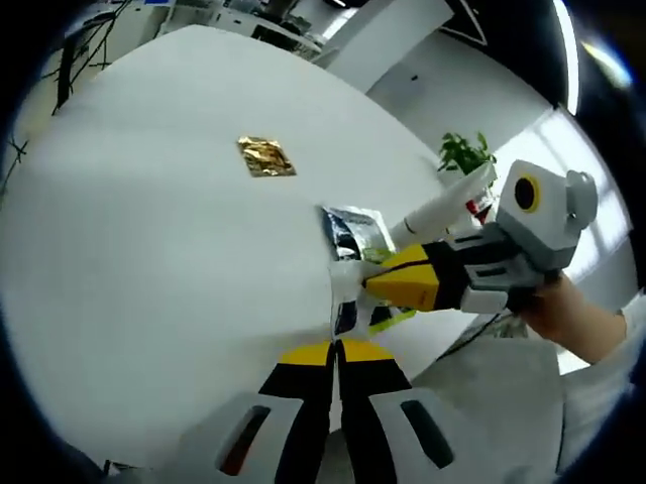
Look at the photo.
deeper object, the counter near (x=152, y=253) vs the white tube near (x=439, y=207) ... The white tube
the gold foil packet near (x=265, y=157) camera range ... 0.238 meters
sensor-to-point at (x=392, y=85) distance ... 2.724 meters
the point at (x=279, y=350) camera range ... 0.143 meters
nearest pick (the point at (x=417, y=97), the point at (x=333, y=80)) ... The point at (x=333, y=80)
